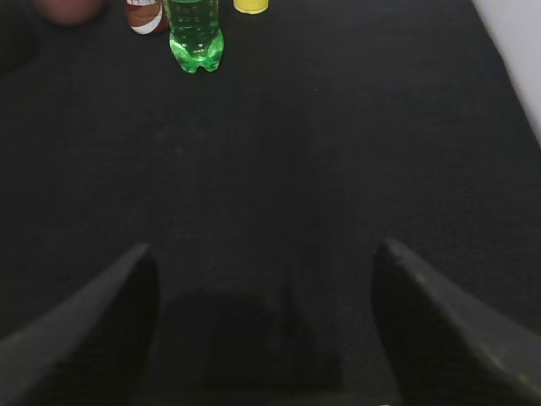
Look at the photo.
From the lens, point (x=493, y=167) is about 40.9 centimetres away.
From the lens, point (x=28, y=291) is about 33.6 centimetres away.
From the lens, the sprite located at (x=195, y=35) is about 45.9 centimetres away.
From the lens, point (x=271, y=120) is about 45.3 centimetres away.
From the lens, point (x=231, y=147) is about 43.0 centimetres away.
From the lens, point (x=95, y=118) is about 45.6 centimetres away.
